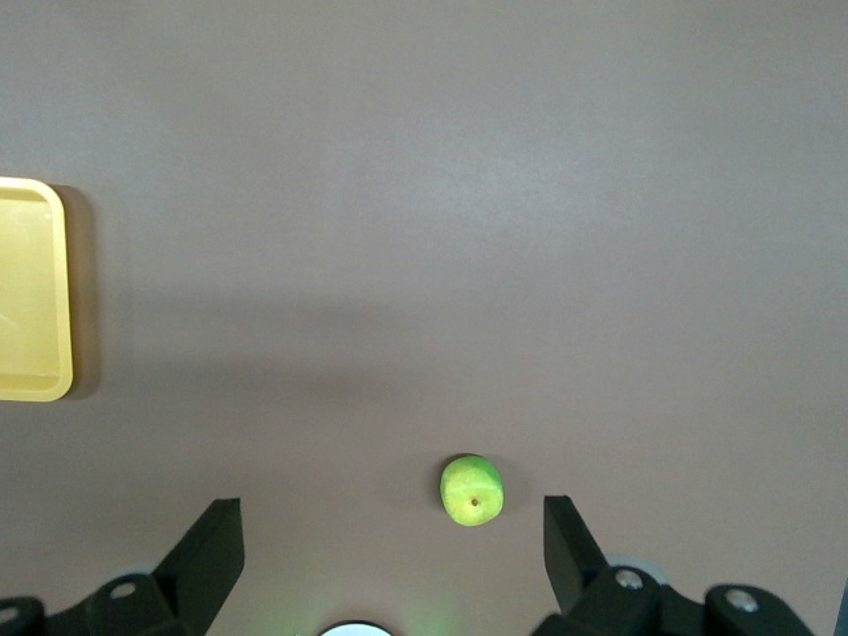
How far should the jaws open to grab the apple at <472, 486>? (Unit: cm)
7.5 centimetres
